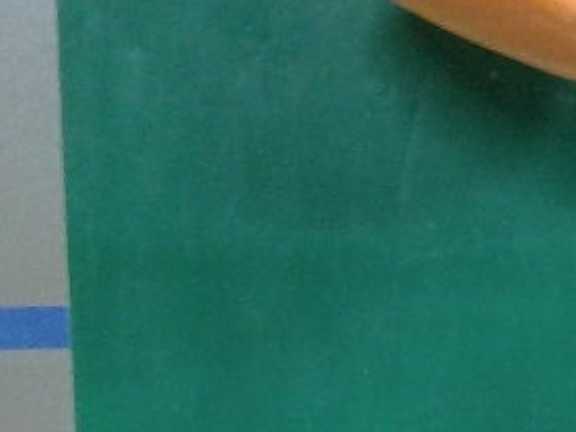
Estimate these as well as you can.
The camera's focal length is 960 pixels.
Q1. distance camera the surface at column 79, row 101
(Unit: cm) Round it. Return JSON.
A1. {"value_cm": 15}

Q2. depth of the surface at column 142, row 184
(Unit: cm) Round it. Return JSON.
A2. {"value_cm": 15}

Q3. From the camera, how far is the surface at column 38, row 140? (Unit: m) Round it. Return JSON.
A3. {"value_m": 0.23}

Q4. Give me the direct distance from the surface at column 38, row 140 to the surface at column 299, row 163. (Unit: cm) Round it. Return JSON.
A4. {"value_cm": 10}

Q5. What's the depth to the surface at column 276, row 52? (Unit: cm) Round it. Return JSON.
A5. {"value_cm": 15}

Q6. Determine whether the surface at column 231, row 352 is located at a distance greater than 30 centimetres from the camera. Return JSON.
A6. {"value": false}

